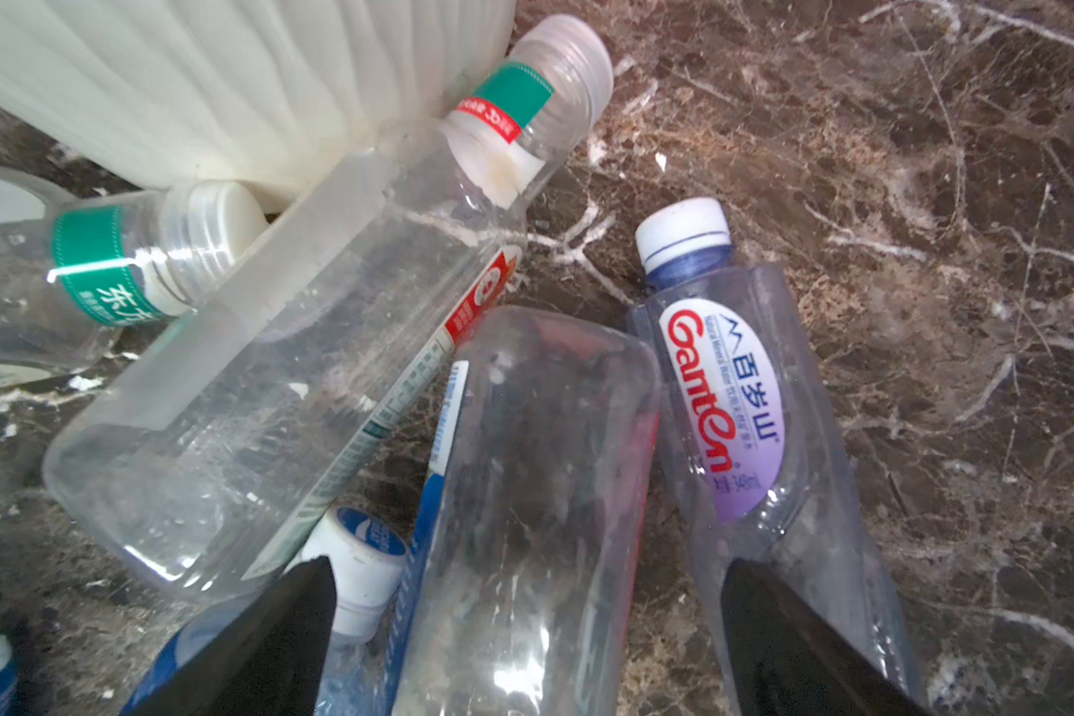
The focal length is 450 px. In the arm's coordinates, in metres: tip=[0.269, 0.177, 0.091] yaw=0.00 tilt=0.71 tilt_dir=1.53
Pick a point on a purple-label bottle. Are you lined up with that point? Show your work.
Purple-label bottle: pixel (735, 402)
Spot straight below the gripper: (517, 563)
Error right in the image ≈ 0.064 m
Error up in the image ≈ 0.039 m
Image right, in the arm's axes = (cos(yaw), sin(yaw)) = (cos(0.00), sin(0.00)) = (1.000, 0.000)
Image up, in the arm's axes = (-sin(yaw), cos(yaw)) = (0.000, 1.000)
Move = error right × image right + error up × image up = 0.064 × (1.000, 0.000) + 0.039 × (0.000, 1.000) = (0.064, 0.039) m
Goal = tip + move = (0.269, 0.177) + (0.064, 0.039) = (0.333, 0.216) m
Length of the move = √(0.064² + 0.039²) = 0.075 m
Lined up (within 0.02 m)? 0.075 ≥ 0.02, so no
